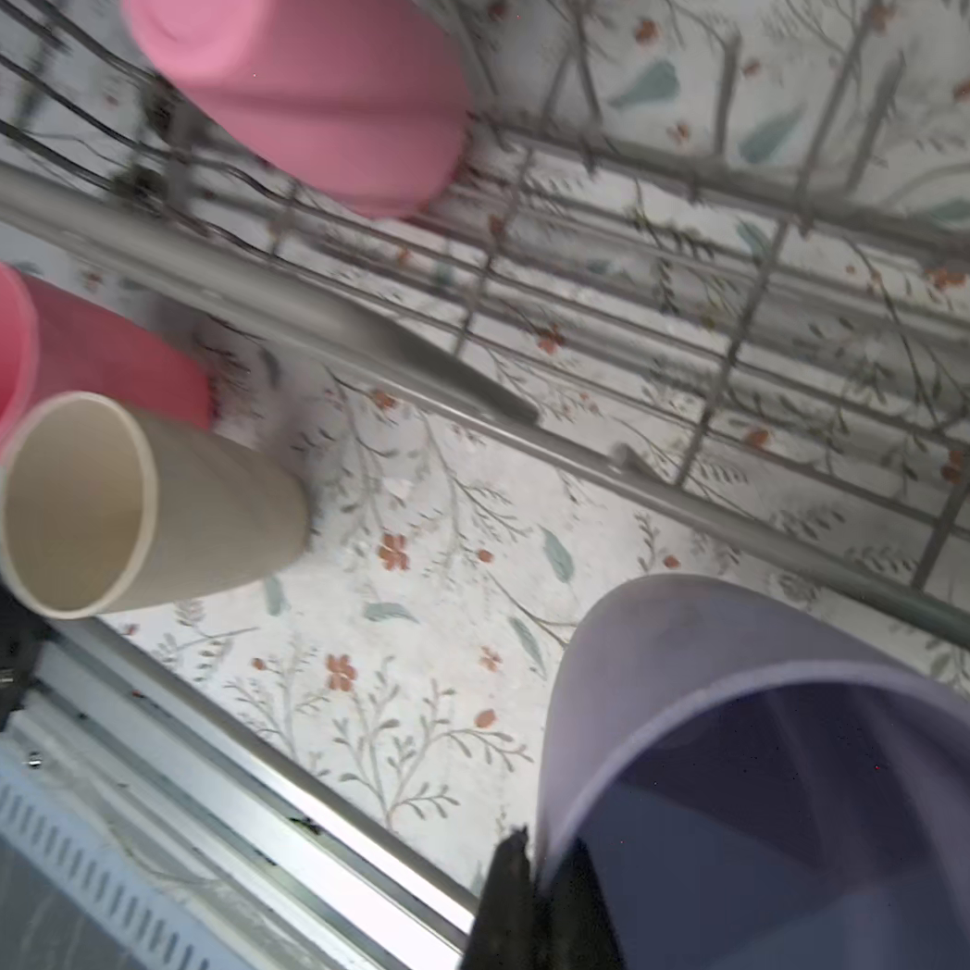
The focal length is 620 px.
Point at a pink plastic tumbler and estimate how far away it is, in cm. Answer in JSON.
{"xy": [320, 67], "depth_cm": 19.9}
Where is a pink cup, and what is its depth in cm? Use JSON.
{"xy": [6, 341], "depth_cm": 28.5}
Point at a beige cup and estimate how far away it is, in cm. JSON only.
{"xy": [117, 511], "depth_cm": 27.4}
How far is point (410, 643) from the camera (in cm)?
30.1
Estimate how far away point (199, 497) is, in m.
0.239
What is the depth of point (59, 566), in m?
0.249
